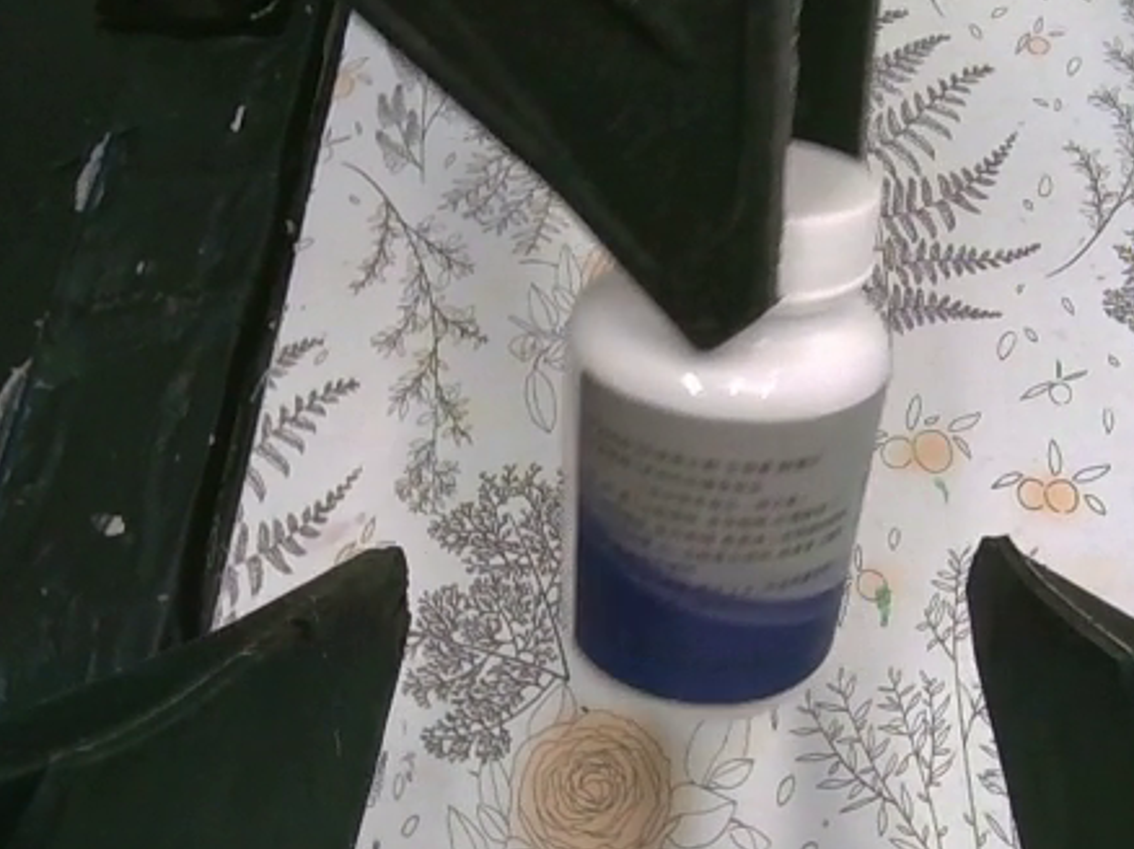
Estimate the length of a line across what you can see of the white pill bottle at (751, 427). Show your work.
True size ≈ 4.6 cm
Opposite edges: (565, 427), (876, 427)
Apparent size = 876 - 565 = 311 px
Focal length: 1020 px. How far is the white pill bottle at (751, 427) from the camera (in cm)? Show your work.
Distance = focal length × true size / apparent size = 1020 × 4.6 / 311 = 15.1 cm
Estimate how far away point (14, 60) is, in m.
0.364
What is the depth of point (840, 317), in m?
0.140
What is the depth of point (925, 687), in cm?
25.8
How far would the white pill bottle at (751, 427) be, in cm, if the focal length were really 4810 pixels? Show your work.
Distance = focal length × true size / apparent size = 4810 × 4.6 / 311 = 71.1 cm
